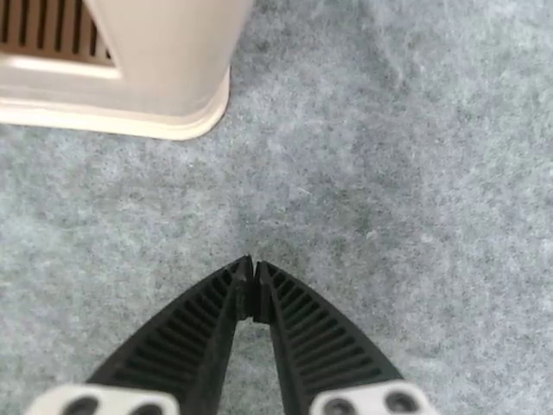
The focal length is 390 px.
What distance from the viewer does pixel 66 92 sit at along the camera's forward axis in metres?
0.10

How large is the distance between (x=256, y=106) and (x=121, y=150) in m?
0.05

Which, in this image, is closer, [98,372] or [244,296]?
[98,372]

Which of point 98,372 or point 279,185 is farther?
point 279,185

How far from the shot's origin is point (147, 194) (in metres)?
0.13

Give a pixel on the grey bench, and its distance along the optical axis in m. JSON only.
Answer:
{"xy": [389, 173], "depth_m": 0.153}

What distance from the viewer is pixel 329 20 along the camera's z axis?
14.8 cm

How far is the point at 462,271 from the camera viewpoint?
16.0 cm

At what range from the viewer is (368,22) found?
0.15 m

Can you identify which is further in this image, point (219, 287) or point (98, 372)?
point (219, 287)

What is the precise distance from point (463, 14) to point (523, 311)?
0.12 m

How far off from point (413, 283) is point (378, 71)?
0.08 meters

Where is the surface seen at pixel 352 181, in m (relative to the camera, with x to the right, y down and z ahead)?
(0.031, -0.008, 0.150)

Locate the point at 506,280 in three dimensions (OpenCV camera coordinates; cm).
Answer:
(9.7, 3.2, 16.4)

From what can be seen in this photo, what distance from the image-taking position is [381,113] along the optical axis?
15.2 cm

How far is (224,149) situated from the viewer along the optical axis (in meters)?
0.14

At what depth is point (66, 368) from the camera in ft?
0.42

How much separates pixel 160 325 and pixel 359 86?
0.11 metres
